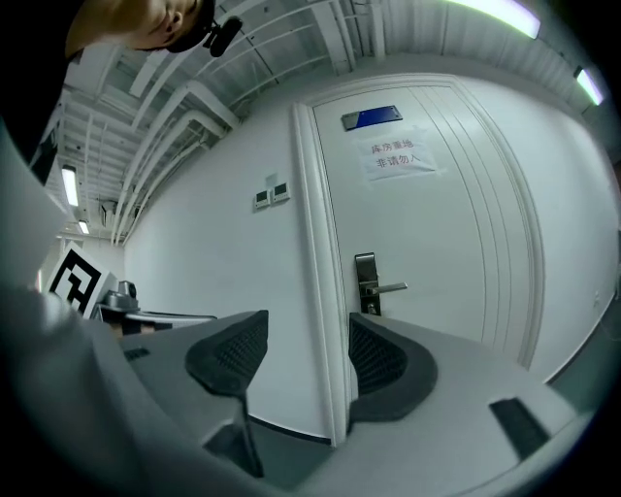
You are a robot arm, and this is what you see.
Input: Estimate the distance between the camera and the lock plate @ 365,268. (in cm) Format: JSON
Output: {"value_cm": 50.3}
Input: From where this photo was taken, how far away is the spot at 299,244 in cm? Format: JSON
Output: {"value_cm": 60.5}
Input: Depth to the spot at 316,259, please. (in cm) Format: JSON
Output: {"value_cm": 55.1}
